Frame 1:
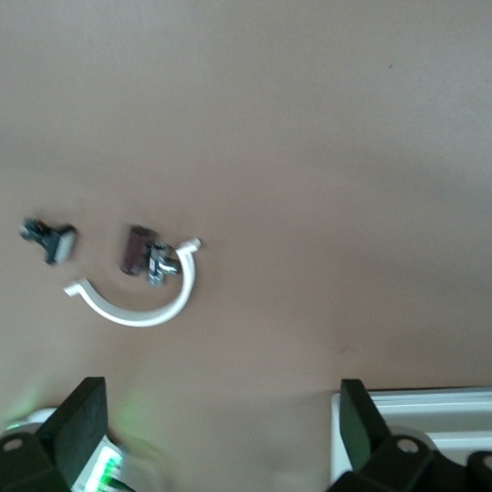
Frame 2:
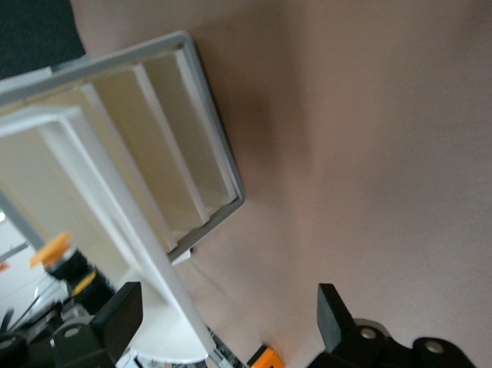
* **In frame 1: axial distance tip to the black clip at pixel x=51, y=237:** 349mm
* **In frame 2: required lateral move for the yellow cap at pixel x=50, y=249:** left
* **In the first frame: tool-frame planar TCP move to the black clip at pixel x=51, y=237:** left 243mm, up 49mm
